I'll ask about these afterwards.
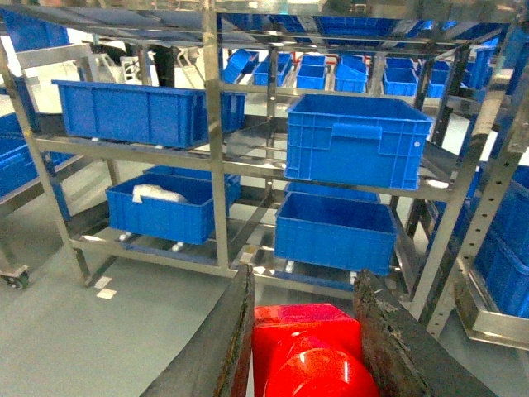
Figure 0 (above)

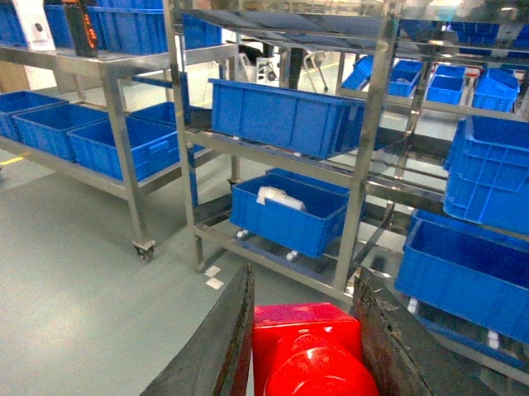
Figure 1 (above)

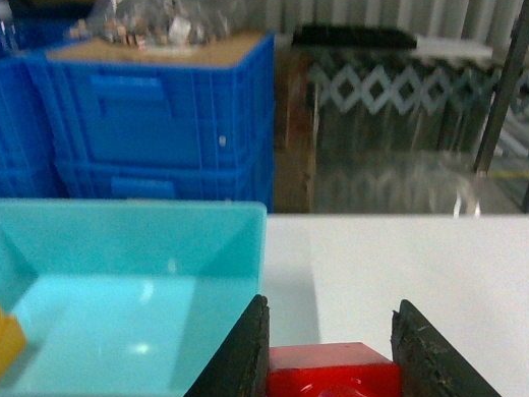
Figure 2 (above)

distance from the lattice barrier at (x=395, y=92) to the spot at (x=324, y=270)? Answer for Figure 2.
113.6 centimetres
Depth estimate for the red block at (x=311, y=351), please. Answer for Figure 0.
7.5 centimetres
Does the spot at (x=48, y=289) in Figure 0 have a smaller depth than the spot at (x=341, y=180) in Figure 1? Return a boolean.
False
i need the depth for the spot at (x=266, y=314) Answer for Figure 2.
9.4 centimetres
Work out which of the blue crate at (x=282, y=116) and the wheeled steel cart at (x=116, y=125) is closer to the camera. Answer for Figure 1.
The blue crate
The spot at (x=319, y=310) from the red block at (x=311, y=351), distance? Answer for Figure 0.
1.4 centimetres
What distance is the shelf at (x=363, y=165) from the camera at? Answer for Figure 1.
86.2 centimetres
